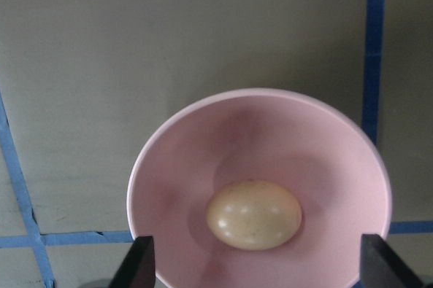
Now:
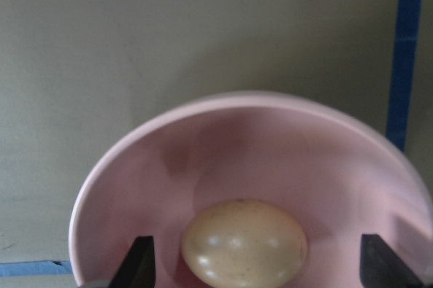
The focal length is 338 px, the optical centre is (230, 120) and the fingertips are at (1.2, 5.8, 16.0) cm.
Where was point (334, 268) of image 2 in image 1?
[322, 233]
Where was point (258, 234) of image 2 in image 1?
[265, 205]
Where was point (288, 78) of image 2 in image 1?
[287, 83]
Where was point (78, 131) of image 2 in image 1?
[125, 123]
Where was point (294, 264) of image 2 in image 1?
[291, 226]
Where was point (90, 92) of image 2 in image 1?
[136, 93]
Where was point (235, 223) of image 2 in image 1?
[247, 196]
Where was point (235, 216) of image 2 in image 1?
[247, 191]
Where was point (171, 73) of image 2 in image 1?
[198, 79]
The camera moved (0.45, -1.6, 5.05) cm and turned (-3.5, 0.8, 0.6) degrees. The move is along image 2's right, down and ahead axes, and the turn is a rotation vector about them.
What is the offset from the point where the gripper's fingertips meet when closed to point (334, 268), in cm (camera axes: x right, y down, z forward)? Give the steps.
In image 1: (322, 233)
Lens distortion: small
Corrected for the turn = (322, 233) rotated by (3.5, -0.8, -0.6) degrees = (316, 209)
Shift in y = 209 − 268 = -59 px
Pixels from centre = 209 − 120 = 89 px
Depth = (focal length × move down − pixels from centre × move ahead) ÷ shift = (338 × (-1.6) − 89 × 5.05) ÷ (-59) = (-540.8 − 449.45) ÷ (-59) = -990.25 ÷ (-59) = 16.8 cm
Right of the camera = (x − centre x) × depth ÷ focal length = (334 − 230) × 16.8 ÷ 338 = 5.2 cm
Down from the camera = (y − centre y) × depth ÷ focal length = (268 − 120) × 16.8 ÷ 338 = 7.4 cm
Offset = (right, down, depth) − fingertips = (5.2, 7.4, 16.8) − (1.2, 5.8, 16.0) = (4.0, 1.6, 0.8) cm
Is that point where the fingertips would close? maybe
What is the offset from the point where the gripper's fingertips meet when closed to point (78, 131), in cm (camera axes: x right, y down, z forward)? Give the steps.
In image 1: (125, 123)
Lens distortion: small
Corrected for the turn = (125, 123) rotated by (3.5, -0.8, -0.6) degrees = (120, 103)
Shift in x = 120 − 78 = 42 px
Pixels from centre = 120 − 230 = -110 px
Depth = (focal length × move right − pixels from centre × move ahead) ÷ shift = (338 × 0.45 − (-110) × 5.05) ÷ 42 = (152.1 − (-555.5)) ÷ 42 = 707.6 ÷ 42 = 16.8 cm
Right of the camera = (x − centre x) × depth ÷ focal length = (78 − 230) × 16.8 ÷ 338 = -7.6 cm
Down from the camera = (y − centre y) × depth ÷ focal length = (131 − 120) × 16.8 ÷ 338 = 0.5 cm
Offset = (right, down, depth) − fingertips = (-7.6, 0.5, 16.8) − (1.2, 5.8, 16.0) = (-8.8, -5.3, 0.8) cm
Is that point where the fingertips would close? no
